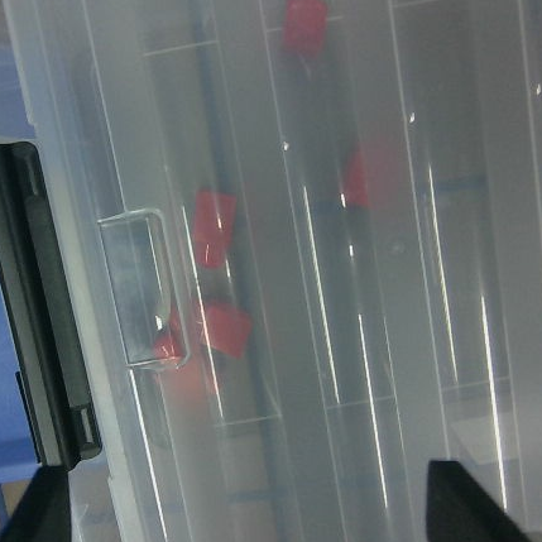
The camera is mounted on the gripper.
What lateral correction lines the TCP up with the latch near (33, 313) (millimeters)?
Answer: left: 100 millimeters
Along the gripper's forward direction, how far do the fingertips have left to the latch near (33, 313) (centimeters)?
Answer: 14.6 centimeters
